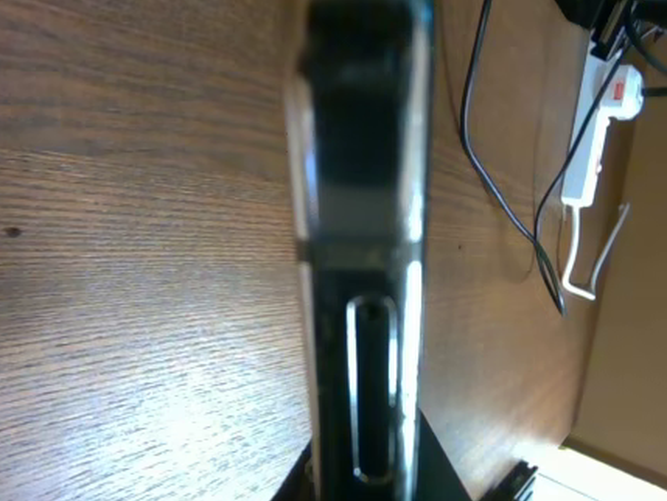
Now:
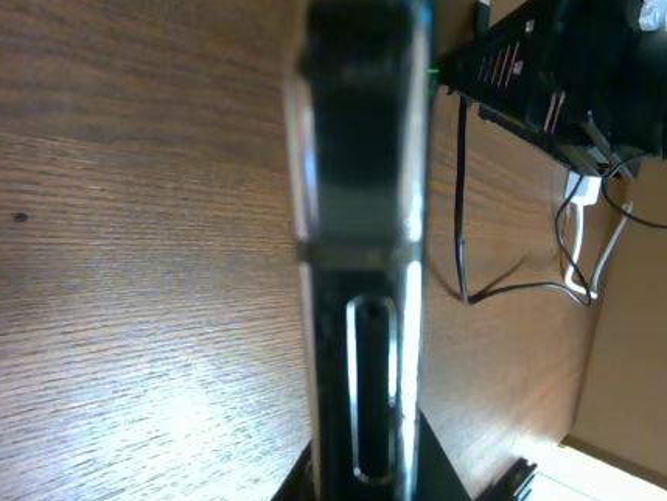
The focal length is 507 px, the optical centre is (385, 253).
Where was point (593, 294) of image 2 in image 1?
[591, 296]
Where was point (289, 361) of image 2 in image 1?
[286, 369]
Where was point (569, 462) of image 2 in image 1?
[570, 464]
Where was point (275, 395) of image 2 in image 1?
[272, 403]
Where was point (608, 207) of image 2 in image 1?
[605, 209]
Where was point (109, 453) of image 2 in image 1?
[106, 464]
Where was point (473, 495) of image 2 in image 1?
[474, 498]
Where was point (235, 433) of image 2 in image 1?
[232, 441]
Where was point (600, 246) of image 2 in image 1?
[598, 247]
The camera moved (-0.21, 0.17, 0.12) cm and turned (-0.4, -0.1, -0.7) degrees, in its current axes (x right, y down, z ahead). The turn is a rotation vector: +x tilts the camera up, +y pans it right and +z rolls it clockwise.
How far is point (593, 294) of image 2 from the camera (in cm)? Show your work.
Match in image 1: (591, 296)
Lens distortion: small
Corrected for the turn = (591, 296) rotated by (0.4, 0.1, 0.7) degrees = (591, 295)
Parallax in x = 591 - 593 = -2 px, too small to triangulate
Depth by eye: about 81.0 cm
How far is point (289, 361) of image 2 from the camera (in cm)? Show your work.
Match in image 1: (286, 369)
Lens distortion: small
Corrected for the turn = (286, 369) rotated by (0.4, 0.1, 0.7) degrees = (286, 364)
Parallax in x = 286 - 289 = -3 px, too small to triangulate
Depth by eye: about 23.9 cm
